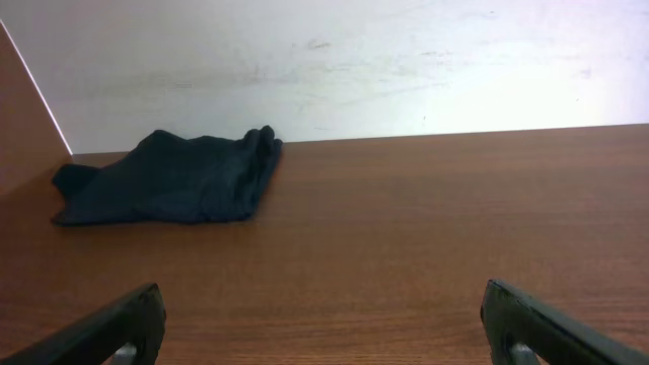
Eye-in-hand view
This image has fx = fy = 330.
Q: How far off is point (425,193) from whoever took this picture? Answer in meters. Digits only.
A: 0.453
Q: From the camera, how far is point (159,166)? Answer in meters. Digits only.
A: 0.532
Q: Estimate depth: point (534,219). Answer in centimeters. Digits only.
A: 38.6
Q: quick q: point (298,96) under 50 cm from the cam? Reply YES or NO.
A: NO
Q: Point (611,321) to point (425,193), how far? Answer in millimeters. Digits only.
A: 233
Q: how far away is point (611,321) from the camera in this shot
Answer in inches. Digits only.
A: 10.5
